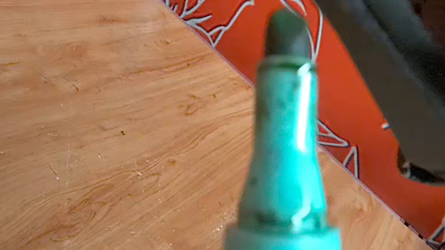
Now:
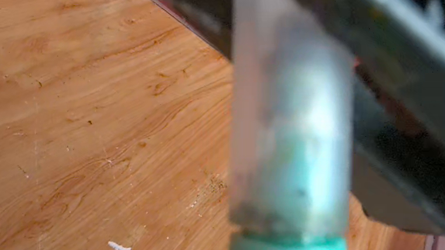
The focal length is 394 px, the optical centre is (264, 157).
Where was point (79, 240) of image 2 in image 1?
out of view
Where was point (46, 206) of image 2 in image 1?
[74, 211]
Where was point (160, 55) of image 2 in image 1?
[193, 77]
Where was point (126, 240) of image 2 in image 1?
out of view
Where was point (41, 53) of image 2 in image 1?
[80, 60]
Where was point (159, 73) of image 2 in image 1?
[190, 94]
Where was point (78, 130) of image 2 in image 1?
[110, 139]
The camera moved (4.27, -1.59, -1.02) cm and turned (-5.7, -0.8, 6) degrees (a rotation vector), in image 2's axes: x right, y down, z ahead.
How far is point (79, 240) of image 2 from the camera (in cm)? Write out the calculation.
In image 1: out of view, so can't triangulate
Estimated depth: about 36.1 cm
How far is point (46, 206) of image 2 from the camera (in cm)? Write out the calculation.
In image 1: (74, 211)
Lens distortion: small
Corrected for the turn = (74, 211) rotated by (5.7, 0.8, -6) degrees = (87, 190)
Shift in x = 87 - 46 = 41 px
Pixels from centre = 87 - 264 = -177 px
Depth = (focal length * move right - pixels from centre * move ahead) / shift = (394 * 4.27 - (-177) * (-1.02)) / 41 = (1682.38 - 180.54) / 41 = 1501.84 / 41 = 36.6 cm
